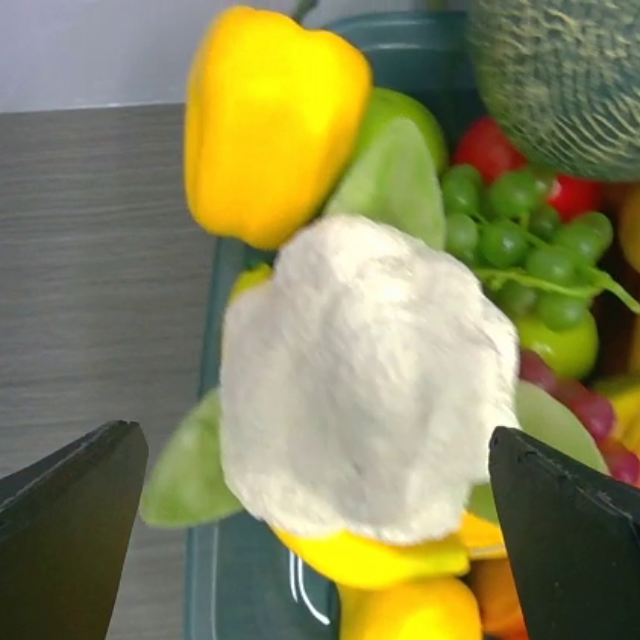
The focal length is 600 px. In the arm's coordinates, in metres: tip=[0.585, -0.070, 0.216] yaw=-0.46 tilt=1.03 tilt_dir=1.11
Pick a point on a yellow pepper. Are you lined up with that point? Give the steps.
Yellow pepper: pixel (272, 114)
Where the gripper would land if it went straight down: (315, 444)
Offset right in the picture ≈ -0.017 m
Offset up in the picture ≈ 0.119 m
Picture right, in the arm's axes = (cos(yaw), sin(yaw)) = (cos(-0.46), sin(-0.46)) = (0.896, -0.444)
Picture up, in the arm's axes = (-sin(yaw), cos(yaw)) = (0.444, 0.896)
Move = offset right × picture right + offset up × picture up = -0.017 × (0.896, -0.444) + 0.119 × (0.444, 0.896) = (0.038, 0.114) m
Goal = tip + move = (0.585, -0.070) + (0.038, 0.114) = (0.623, 0.044) m
Distance to move = √(0.038² + 0.114²) = 0.120 m
Lined up (within 0.02 m)? 0.120 ≥ 0.02, so no
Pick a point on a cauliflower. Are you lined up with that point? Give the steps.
Cauliflower: pixel (366, 398)
Where the gripper would land if it went straight down: (315, 444)
Offset right in the picture ≈ 0.015 m
Offset up in the picture ≈ 0.014 m
Picture right, in the arm's axes = (cos(yaw), sin(yaw)) = (cos(-0.46), sin(-0.46)) = (0.896, -0.444)
Picture up, in the arm's axes = (-sin(yaw), cos(yaw)) = (0.444, 0.896)
Move = offset right × picture right + offset up × picture up = 0.015 × (0.896, -0.444) + 0.014 × (0.444, 0.896) = (0.020, 0.006) m
Goal = tip + move = (0.585, -0.070) + (0.020, 0.006) = (0.605, -0.064) m
Distance to move = √(0.020² + 0.006²) = 0.021 m
Lined up (within 0.02 m)? 0.021 ≥ 0.02, so no
